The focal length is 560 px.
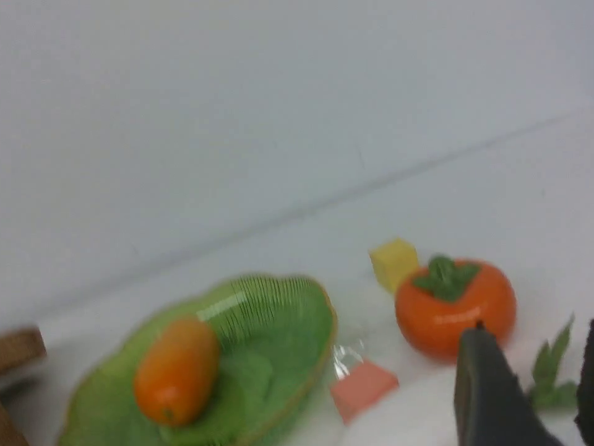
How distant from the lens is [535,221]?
559mm

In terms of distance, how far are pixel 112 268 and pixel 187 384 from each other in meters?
0.392

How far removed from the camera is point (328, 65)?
719 millimetres

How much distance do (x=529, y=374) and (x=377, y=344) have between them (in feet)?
0.440

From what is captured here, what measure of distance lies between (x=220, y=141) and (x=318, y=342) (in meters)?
0.360

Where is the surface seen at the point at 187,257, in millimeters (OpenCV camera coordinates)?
(-156, 49, 803)

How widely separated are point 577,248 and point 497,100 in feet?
1.112

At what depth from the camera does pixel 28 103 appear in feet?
2.262

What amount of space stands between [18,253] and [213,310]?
0.354 meters

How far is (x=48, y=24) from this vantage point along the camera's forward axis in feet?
2.138

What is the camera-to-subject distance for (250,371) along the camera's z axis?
0.505 m

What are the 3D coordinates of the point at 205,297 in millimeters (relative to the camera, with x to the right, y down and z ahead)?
(-95, 77, 585)

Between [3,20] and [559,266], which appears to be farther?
[3,20]

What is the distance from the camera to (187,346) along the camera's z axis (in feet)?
1.564

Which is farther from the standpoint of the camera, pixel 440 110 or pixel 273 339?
pixel 440 110

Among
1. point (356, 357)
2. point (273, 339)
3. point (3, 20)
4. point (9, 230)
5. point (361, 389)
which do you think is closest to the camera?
point (361, 389)

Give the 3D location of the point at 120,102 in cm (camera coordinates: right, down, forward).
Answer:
(-21.6, -14.7, 70.2)

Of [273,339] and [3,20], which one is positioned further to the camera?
[3,20]

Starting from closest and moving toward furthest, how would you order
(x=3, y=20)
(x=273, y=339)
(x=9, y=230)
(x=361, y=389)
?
1. (x=361, y=389)
2. (x=273, y=339)
3. (x=3, y=20)
4. (x=9, y=230)

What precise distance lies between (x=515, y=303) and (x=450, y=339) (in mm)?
59

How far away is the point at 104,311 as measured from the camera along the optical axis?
754mm

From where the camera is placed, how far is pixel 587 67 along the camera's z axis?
0.764 m

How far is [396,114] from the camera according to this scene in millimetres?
761
